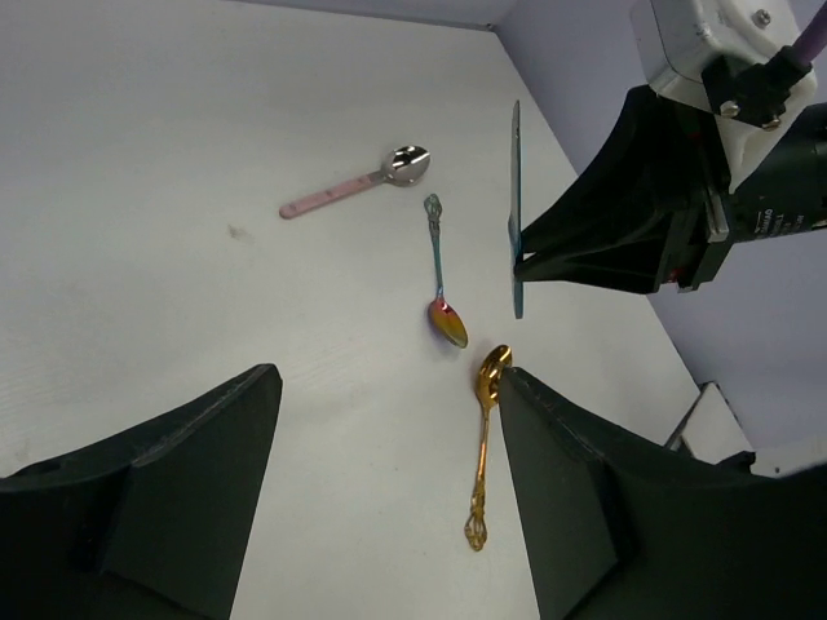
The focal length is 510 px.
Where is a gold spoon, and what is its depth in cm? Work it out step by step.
Pixel: (483, 446)
Endpoints: (469, 544), (497, 347)
Span in pixels = √((497 - 469)² + (544 - 347)²) = 199 px
Real span ≈ 19.5 cm
Distance = focal length × real span / span in pixels = 510 × 19.5 / 199 = 50.0 cm
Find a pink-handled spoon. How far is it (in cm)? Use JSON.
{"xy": [352, 190], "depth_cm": 52.4}
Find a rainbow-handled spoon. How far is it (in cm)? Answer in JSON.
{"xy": [439, 278], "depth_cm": 55.5}
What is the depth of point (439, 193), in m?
0.611
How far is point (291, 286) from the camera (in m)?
0.445
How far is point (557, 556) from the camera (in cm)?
9.6
